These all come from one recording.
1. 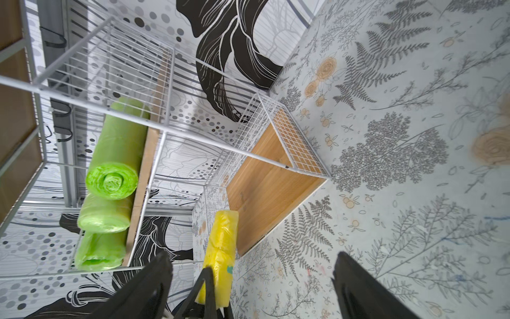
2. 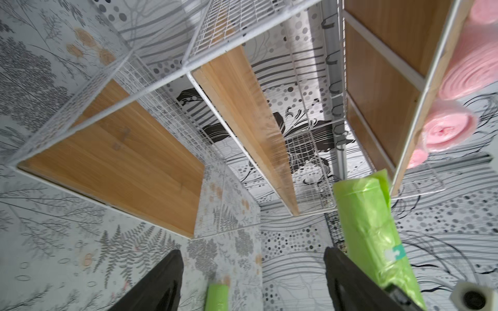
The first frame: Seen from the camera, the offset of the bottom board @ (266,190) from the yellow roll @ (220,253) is 9.1 centimetres right, 10.5 centimetres up and 4.7 centimetres forward.
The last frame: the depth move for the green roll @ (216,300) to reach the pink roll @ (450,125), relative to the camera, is closer
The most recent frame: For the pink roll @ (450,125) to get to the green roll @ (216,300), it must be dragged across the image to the left.
